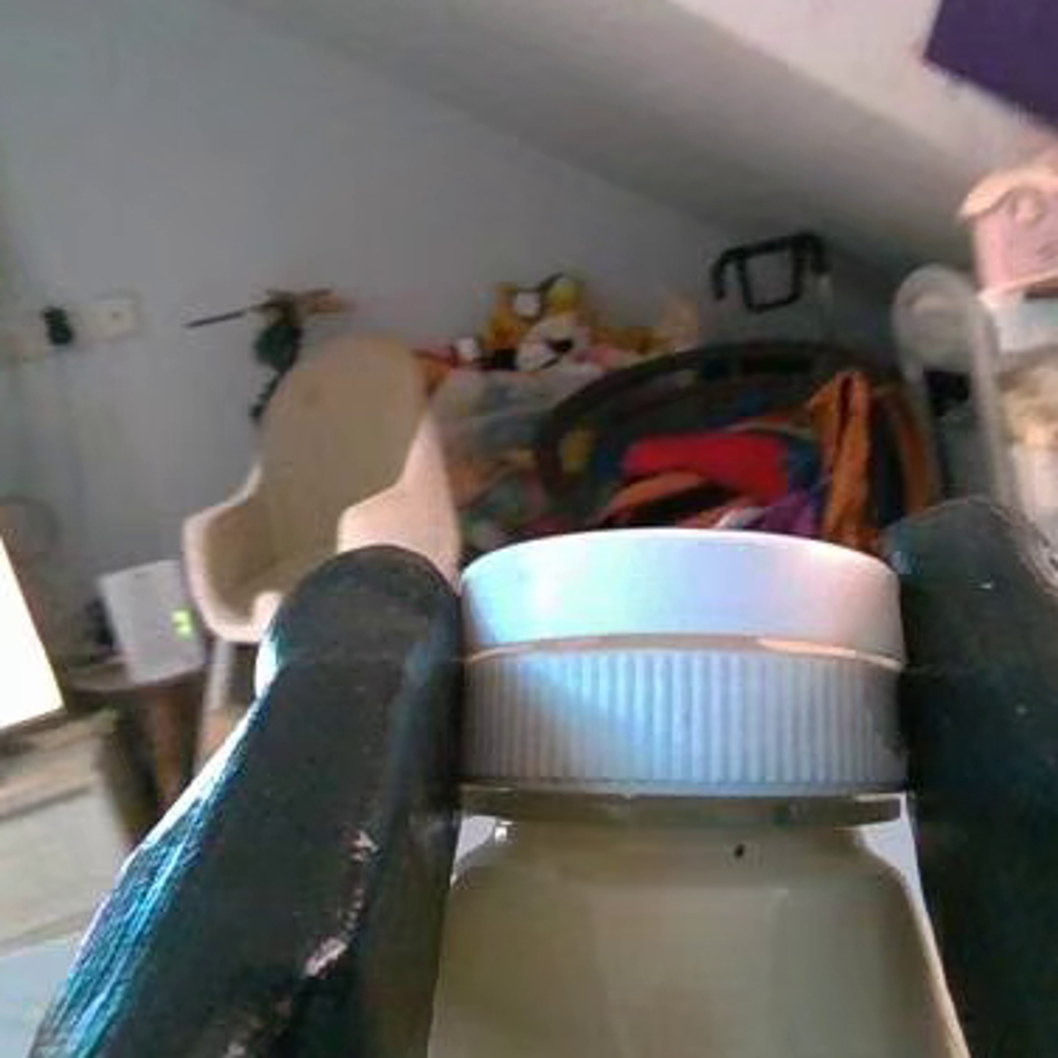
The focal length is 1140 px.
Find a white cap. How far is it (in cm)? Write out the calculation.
Location: (642, 662)
Endpoints: (465, 662), (901, 662)
Apparent size = 901 − 465 = 436 px
True size ≈ 3.4 cm
Distance = focal length × true size ÷ apparent size = 1140 × 3.4 ÷ 436 = 8.9 cm
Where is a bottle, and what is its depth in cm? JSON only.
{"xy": [699, 1031], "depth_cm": 7.9}
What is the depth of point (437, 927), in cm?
8.1
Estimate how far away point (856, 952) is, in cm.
8.2
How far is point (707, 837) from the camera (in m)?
0.081
